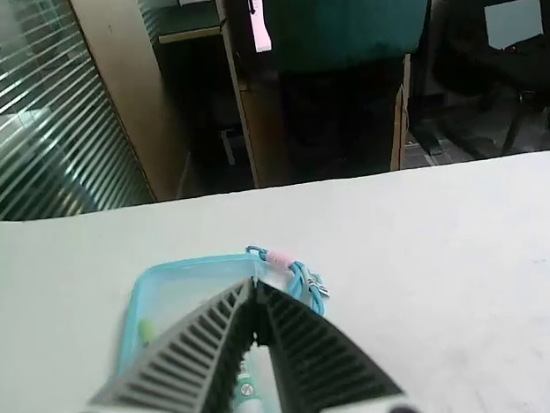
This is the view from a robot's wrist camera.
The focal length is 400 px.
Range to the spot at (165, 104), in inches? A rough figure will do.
Around 64 in.
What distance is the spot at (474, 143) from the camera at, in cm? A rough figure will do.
Around 193 cm.
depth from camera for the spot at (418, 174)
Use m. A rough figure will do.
Around 0.52 m.
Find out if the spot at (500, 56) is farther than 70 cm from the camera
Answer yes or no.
Yes.
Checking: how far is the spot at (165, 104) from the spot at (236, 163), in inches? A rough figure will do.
Around 20 in.
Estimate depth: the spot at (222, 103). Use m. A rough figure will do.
Around 2.03 m.
